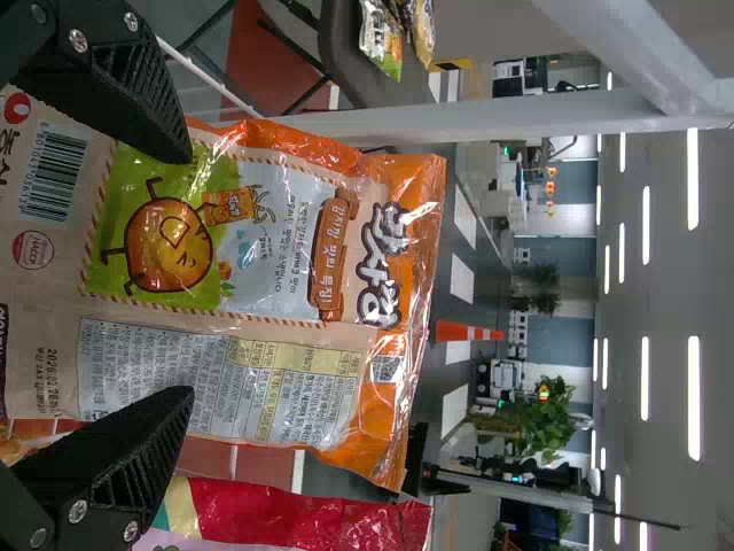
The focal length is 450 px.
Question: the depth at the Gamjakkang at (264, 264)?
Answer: about 189 millimetres

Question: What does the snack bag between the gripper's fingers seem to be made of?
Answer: It seems to be made of thin, shiny plastic film.

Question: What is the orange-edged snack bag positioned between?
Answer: The black gripper fingers

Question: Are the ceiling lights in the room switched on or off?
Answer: Switched on

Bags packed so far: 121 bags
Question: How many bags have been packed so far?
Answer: 121 bags

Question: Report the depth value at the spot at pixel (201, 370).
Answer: about 188 millimetres

